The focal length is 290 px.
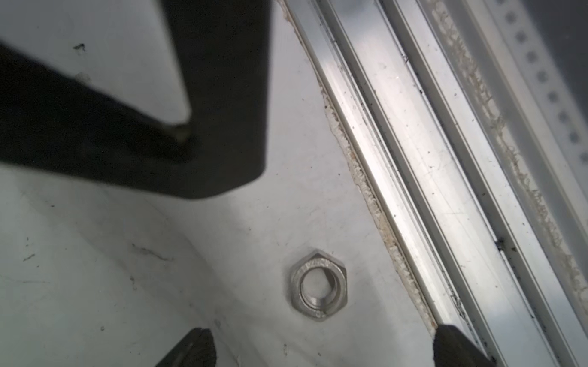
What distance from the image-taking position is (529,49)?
5.15 inches

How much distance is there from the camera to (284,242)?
0.434 feet

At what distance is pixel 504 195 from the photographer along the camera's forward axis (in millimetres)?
130

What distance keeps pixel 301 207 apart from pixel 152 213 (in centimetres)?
6.7

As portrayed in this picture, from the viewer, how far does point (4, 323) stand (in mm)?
133

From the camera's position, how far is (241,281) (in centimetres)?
13.2

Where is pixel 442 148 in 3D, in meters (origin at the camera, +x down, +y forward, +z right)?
(-0.016, 0.132, 0.070)

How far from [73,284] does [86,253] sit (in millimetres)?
13

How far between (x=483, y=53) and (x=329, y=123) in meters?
0.081

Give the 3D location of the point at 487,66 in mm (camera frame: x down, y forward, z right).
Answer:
(-53, 131, 93)

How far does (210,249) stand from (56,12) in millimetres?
124

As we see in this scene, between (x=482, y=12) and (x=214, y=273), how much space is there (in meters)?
0.170

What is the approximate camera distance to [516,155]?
0.427 ft

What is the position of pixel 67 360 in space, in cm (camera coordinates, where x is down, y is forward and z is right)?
(7.1, 13.2, -9.6)

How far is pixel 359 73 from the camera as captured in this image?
134 mm

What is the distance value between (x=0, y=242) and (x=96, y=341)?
0.058m

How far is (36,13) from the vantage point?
136mm

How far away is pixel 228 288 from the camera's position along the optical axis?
0.132 meters
